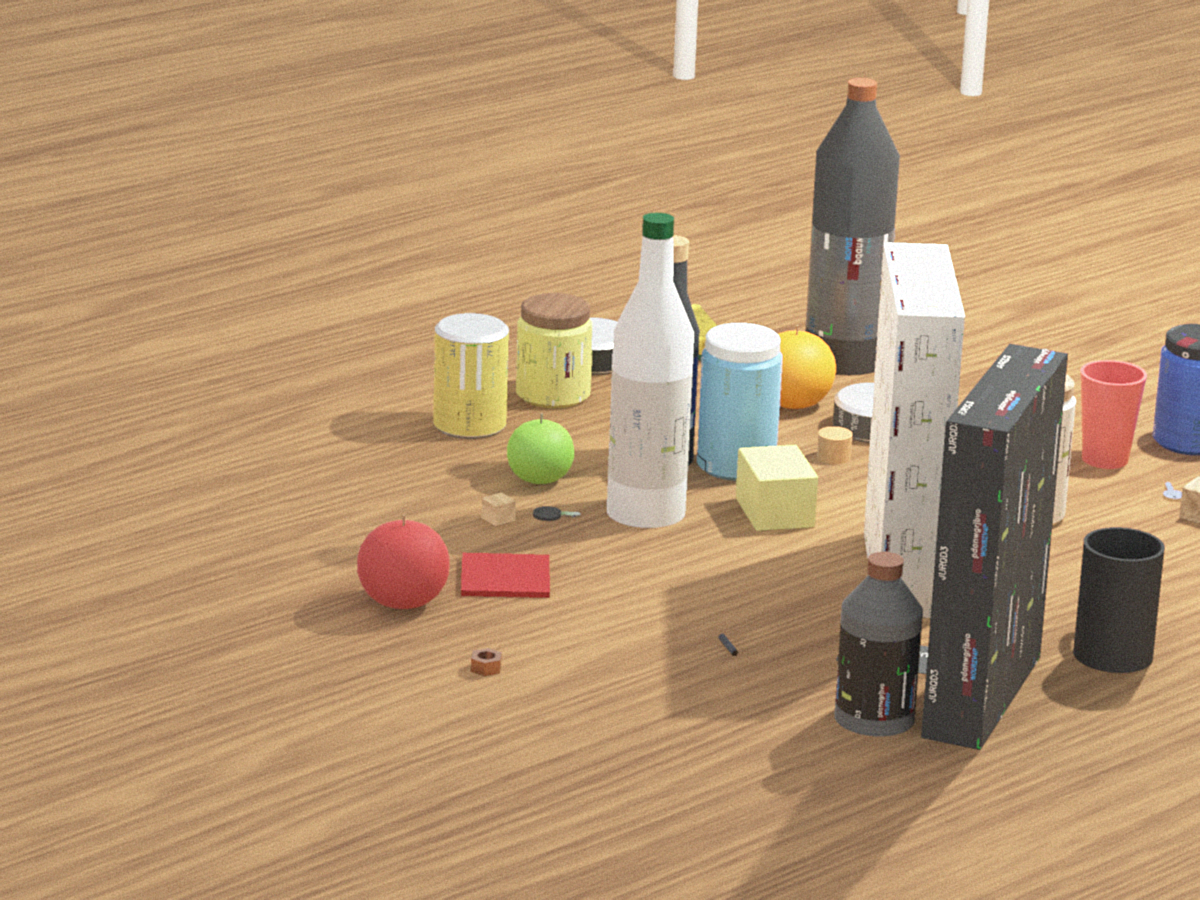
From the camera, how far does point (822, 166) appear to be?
3755 mm

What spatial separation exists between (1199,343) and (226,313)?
3.467 ft

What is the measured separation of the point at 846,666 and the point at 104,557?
732mm

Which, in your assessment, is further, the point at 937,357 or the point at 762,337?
the point at 762,337

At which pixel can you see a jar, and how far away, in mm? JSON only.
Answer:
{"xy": [737, 395], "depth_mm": 3516}

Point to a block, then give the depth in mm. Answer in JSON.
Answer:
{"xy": [498, 509], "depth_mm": 3432}

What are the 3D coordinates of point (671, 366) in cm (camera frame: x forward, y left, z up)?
(338.8, -6.7, 7.9)

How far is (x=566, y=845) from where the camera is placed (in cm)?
288.0

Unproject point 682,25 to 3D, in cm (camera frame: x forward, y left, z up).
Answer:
(474.1, -10.9, 55.9)

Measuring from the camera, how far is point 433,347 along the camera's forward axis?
3.86 m

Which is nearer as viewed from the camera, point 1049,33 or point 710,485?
point 710,485

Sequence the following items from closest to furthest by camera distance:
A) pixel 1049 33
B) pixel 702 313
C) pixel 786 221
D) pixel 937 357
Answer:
1. pixel 937 357
2. pixel 702 313
3. pixel 786 221
4. pixel 1049 33

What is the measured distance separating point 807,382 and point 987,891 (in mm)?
956

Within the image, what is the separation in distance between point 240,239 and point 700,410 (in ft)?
2.65

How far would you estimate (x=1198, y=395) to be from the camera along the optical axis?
11.893ft

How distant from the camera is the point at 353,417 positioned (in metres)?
3.67

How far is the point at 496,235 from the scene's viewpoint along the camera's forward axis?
418.8 centimetres

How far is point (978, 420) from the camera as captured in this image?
295.7cm

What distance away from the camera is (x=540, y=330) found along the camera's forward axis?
12.075 feet
